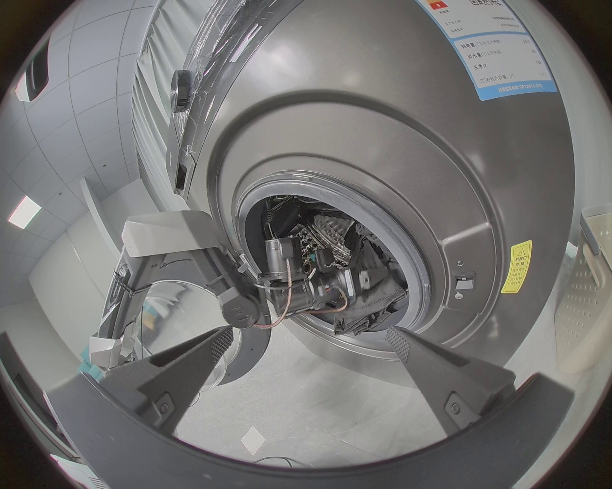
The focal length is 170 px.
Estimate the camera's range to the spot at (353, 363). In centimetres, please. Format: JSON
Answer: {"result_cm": 42.1}
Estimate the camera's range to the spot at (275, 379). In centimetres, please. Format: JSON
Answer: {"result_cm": 59.8}
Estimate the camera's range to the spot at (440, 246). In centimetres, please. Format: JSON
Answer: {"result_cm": 11.5}
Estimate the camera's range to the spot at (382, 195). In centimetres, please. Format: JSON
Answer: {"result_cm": 12.2}
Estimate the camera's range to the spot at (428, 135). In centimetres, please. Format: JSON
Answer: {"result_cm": 7.4}
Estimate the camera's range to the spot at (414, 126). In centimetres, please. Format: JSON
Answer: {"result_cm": 7.6}
